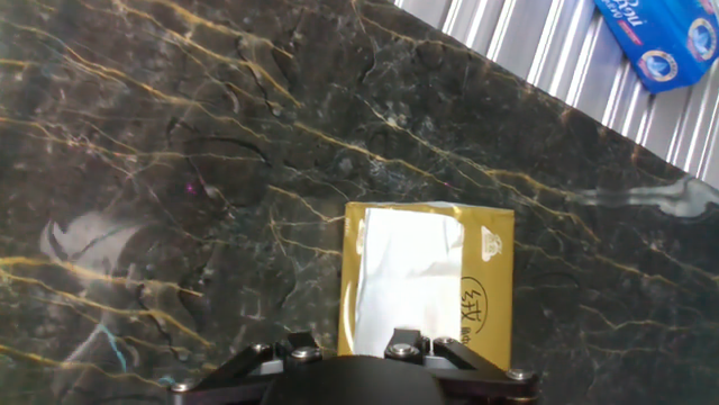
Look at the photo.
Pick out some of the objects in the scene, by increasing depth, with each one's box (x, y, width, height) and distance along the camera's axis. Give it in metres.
yellow tissue pack: [338, 202, 177, 168]; 0.286 m
blue plastic package: [595, 0, 124, 93]; 0.372 m

